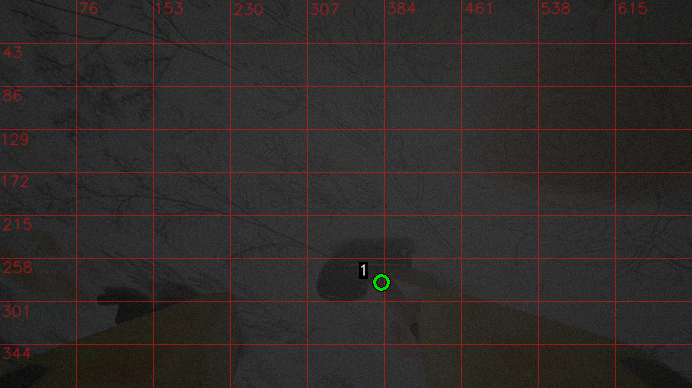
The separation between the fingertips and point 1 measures 47 mm.
